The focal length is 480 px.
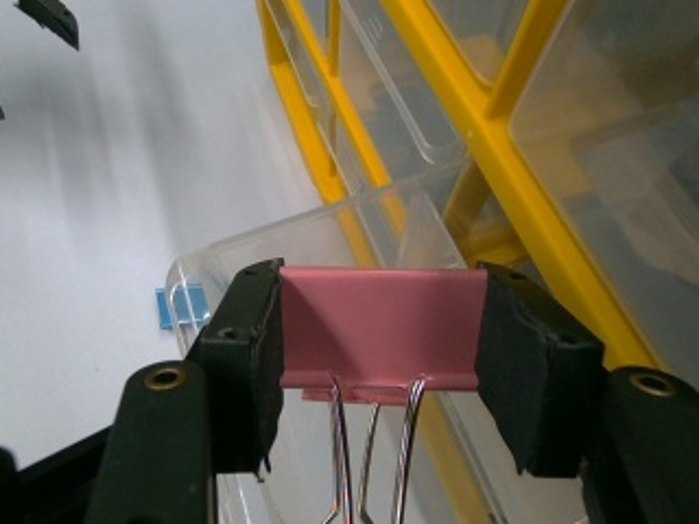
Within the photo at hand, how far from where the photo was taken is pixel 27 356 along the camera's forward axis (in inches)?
12.15

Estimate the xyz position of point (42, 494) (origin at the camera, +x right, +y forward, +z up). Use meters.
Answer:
(-0.039, 0.058, -0.030)

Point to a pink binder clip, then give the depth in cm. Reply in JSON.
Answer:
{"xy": [376, 328], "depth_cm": 9.3}

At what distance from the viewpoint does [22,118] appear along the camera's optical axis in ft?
1.282

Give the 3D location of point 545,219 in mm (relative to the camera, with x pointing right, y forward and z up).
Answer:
(49, 120, 11)

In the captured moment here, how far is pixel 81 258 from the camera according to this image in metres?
0.341

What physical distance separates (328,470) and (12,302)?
0.815ft

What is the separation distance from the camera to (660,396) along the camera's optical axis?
0.065 metres

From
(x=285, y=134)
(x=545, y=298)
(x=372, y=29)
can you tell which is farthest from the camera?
(x=285, y=134)

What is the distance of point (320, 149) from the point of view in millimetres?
360

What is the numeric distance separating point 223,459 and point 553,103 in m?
0.101

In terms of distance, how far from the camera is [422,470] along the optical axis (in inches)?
11.45

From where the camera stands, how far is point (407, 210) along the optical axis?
148 mm

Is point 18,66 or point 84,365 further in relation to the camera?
point 18,66

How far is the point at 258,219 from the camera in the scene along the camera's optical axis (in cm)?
36.1

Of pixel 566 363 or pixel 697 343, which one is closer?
pixel 566 363

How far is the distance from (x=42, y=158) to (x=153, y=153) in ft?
0.295

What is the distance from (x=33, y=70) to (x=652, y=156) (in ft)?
1.614
